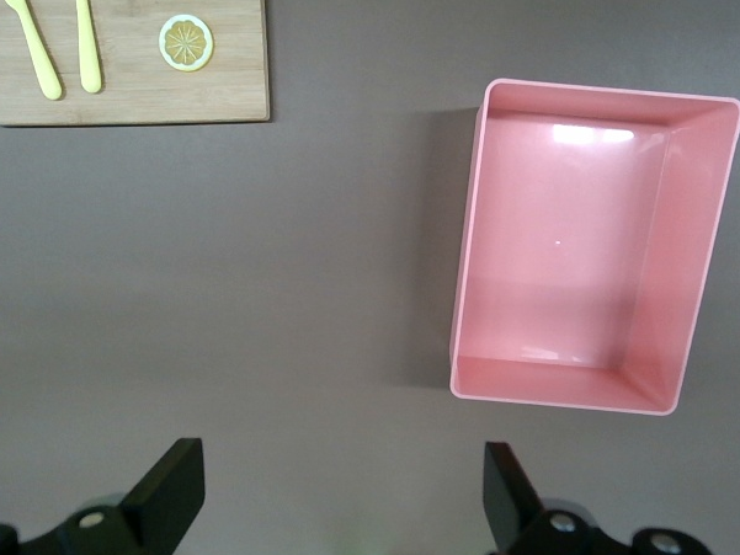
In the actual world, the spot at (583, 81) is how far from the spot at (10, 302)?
75 centimetres.

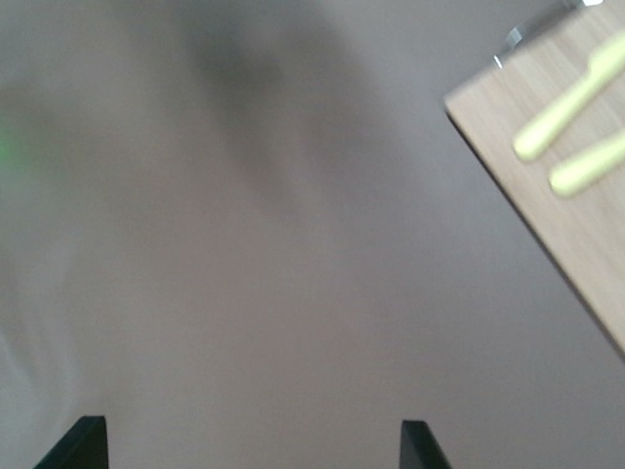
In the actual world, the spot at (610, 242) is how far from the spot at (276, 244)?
33 centimetres.

